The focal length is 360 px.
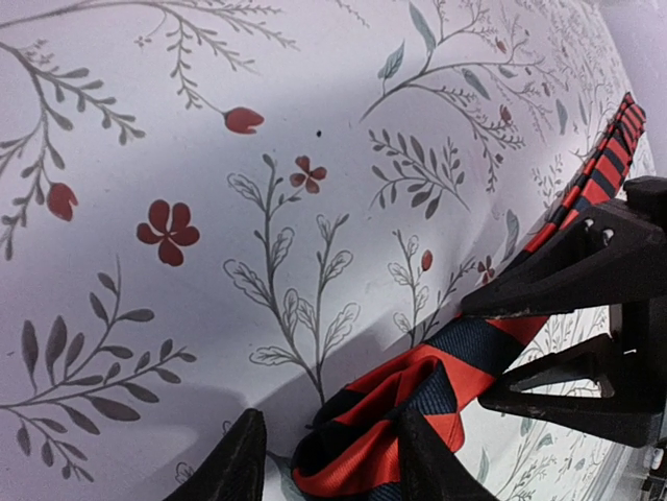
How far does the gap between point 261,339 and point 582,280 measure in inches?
4.01

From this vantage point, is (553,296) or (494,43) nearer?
(553,296)

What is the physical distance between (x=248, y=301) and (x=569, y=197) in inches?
8.37

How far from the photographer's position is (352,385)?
0.362 feet

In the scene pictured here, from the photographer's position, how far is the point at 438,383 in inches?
3.93

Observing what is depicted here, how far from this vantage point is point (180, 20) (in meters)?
0.090

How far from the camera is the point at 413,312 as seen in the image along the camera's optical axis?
12.6cm

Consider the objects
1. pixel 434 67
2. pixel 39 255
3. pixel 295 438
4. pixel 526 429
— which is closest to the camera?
pixel 39 255

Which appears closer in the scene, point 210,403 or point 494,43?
point 210,403

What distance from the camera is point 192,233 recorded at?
9.1cm

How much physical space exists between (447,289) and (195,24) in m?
0.132

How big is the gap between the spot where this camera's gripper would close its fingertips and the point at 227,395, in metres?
0.031

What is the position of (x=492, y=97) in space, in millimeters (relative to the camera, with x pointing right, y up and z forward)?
(86, 78, 164)

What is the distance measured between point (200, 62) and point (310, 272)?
0.241 ft

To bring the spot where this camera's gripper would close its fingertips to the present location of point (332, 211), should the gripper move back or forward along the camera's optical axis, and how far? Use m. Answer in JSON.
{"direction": "forward", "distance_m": 0.019}

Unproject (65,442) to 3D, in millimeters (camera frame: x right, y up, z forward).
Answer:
(-72, -53, 68)

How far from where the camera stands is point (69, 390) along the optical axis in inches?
2.78

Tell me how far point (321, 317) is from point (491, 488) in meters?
0.150

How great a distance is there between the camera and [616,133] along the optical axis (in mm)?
273

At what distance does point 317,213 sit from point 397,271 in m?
0.036

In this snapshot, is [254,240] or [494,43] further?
[494,43]

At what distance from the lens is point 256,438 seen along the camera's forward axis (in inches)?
3.36

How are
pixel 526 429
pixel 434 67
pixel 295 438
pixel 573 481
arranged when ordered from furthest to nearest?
pixel 573 481 > pixel 526 429 > pixel 434 67 > pixel 295 438

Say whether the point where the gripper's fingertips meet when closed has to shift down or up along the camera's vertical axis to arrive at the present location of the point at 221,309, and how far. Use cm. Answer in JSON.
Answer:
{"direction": "up", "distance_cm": 3.4}

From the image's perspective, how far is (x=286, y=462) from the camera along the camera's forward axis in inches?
3.88

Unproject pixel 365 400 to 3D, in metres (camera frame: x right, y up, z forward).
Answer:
(0.010, -0.047, 0.101)

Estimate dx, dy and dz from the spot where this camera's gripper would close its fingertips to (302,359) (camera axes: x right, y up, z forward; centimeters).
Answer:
(-0.9, 1.7, 1.0)
